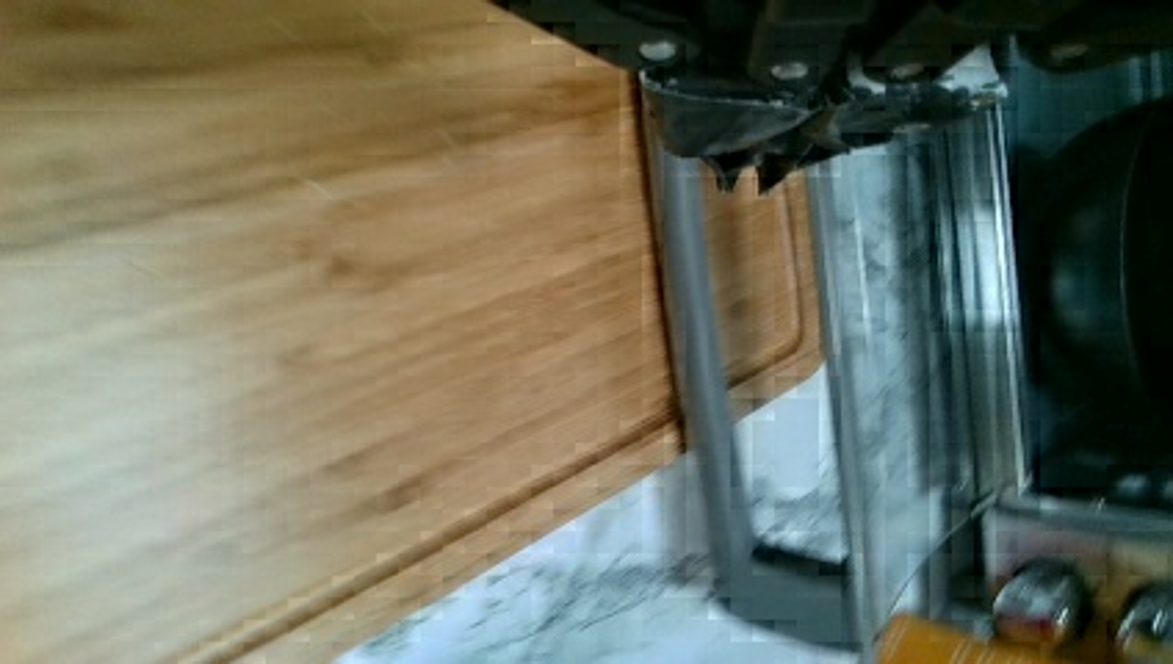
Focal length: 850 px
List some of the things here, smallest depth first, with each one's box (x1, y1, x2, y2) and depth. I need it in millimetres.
1. wooden cutting board: [0, 0, 819, 664]; 249 mm
2. black frying pan: [1024, 100, 1173, 423]; 396 mm
3. stainless steel stove: [509, 0, 1173, 664]; 414 mm

